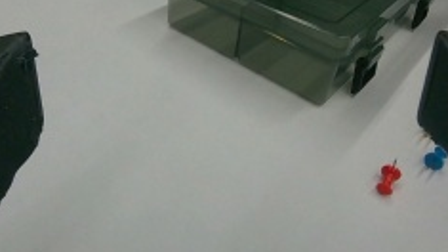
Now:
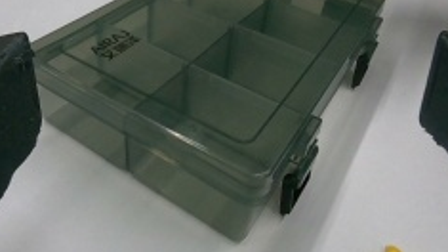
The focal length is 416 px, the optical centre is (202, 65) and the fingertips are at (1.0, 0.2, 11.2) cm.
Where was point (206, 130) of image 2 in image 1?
[303, 14]
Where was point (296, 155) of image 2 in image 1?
[368, 42]
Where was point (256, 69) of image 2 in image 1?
out of view
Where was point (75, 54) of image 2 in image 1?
out of view
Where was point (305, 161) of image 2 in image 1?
[374, 50]
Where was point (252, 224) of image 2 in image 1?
[330, 95]
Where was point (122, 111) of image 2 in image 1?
[243, 3]
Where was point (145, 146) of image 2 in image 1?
[258, 27]
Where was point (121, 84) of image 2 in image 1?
out of view
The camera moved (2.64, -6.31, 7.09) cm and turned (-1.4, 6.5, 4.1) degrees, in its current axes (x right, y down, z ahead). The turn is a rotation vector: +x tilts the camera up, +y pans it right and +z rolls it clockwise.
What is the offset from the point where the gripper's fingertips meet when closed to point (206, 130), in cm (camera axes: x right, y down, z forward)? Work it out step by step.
In image 1: (303, 14)
Lens distortion: small
With the camera's turn undone = (303, 14) rotated by (1.4, -6.5, -4.1) degrees = (250, -1)
Parallax in y = -1 - 130 = -131 px
Pixels from centre = -1 - 65 = -66 px
Depth = (focal length * move down - pixels from centre * move ahead) / parallax = (416 * (-6.31) - (-66) * 7.09) / (-131) = (-2624.96 - (-467.94)) / (-131) = -2157.02 / (-131) = 16.5 cm
Right of the camera = (x - centre x) * depth / focal length = (206 - 202) * 16.5 / 416 = 0.2 cm
Down from the camera = (y - centre y) * depth / focal length = (130 - 65) * 16.5 / 416 = 2.6 cm
From the fingertips = (right, down, depth) - fingertips = (0.2, 2.6, 16.5) - (1.0, 0.2, 11.2) = (-0.8, 2.4, 5.3) cm
Between the fingers? no
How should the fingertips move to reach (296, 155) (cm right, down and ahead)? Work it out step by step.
In image 1: (368, 42)
Lens distortion: small
With the camera's turn undone = (368, 42) rotated by (1.4, -6.5, -4.1) degrees = (313, 23)
Parallax in y = 23 - 155 = -132 px
Pixels from centre = 23 - 65 = -42 px
Depth = (focal length * move down - pixels from centre * move ahead) / parallax = (416 * (-6.31) - (-42) * 7.09) / (-132) = (-2624.96 - (-297.78)) / (-132) = -2327.18 / (-132) = 17.6 cm
Right of the camera = (x - centre x) * depth / focal length = (296 - 202) * 17.6 / 416 = 4.0 cm
Down from the camera = (y - centre y) * depth / focal length = (155 - 65) * 17.6 / 416 = 3.8 cm
From the fingertips = (right, down, depth) - fingertips = (4.0, 3.8, 17.6) - (1.0, 0.2, 11.2) = (3.0, 3.6, 6.4) cm
Between the fingers? no
